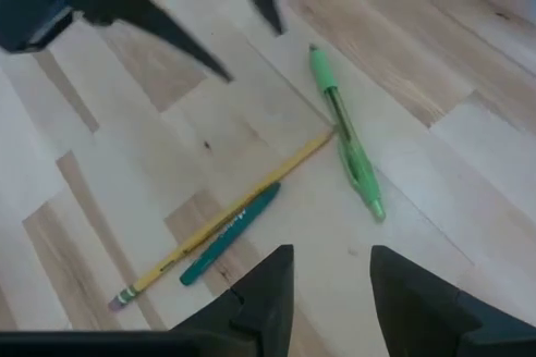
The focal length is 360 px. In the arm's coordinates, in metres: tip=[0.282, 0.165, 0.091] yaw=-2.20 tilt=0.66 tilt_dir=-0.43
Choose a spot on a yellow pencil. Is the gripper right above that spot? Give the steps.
Yellow pencil: pixel (128, 294)
Spot straight below the gripper: (345, 280)
Gap right in the image ≈ -0.143 m
Gap up in the image ≈ -0.009 m
Image right, in the arm's axes = (cos(yaw), sin(yaw)) = (cos(-2.20), sin(-2.20)) = (-0.589, -0.808)
Image up, in the arm's axes = (-sin(yaw), cos(yaw)) = (0.808, -0.589)
Move = gap right · image right + gap up · image up = -0.143 · (-0.589, -0.808) + (-0.009) · (0.808, -0.589) = (0.077, 0.121) m
New position = tip + move = (0.282, 0.165) + (0.077, 0.121) = (0.359, 0.286) m
Length of the move = √(0.077² + 0.121²) = 0.143 m
Lined up (within 0.02 m)? 0.143 ≥ 0.02, so no
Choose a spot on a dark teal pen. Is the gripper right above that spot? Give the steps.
Dark teal pen: pixel (234, 229)
Spot straight below the gripper: (345, 280)
Gap right in the image ≈ -0.071 m
Gap up in the image ≈ 0.033 m
Image right, in the arm's axes = (cos(yaw), sin(yaw)) = (cos(-2.20), sin(-2.20)) = (-0.589, -0.808)
Image up, in the arm's axes = (-sin(yaw), cos(yaw)) = (0.808, -0.589)
Move = gap right · image right + gap up · image up = -0.071 · (-0.589, -0.808) + 0.033 · (0.808, -0.589) = (0.068, 0.038) m
New position = tip + move = (0.282, 0.165) + (0.068, 0.038) = (0.350, 0.203) m
Length of the move = √(0.068² + 0.038²) = 0.078 m
Lined up (within 0.02 m)? 0.078 ≥ 0.02, so no
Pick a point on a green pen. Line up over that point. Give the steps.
Green pen: pixel (353, 156)
Spot straight below the gripper: (345, 280)
Gap right in the image ≈ 0.008 m
Gap up in the image ≈ 0.081 m
Image right, in the arm's axes = (cos(yaw), sin(yaw)) = (cos(-2.20), sin(-2.20)) = (-0.589, -0.808)
Image up, in the arm's axes = (-sin(yaw), cos(yaw)) = (0.808, -0.589)
Move = gap right · image right + gap up · image up = 0.008 · (-0.589, -0.808) + 0.081 · (0.808, -0.589) = (0.061, -0.054) m
New position = tip + move = (0.282, 0.165) + (0.061, -0.054) = (0.343, 0.111) m
Length of the move = √(0.061² + (-0.054)²) = 0.081 m
Lined up to begin with (within 0.02 m)? 0.081 ≥ 0.02, so no
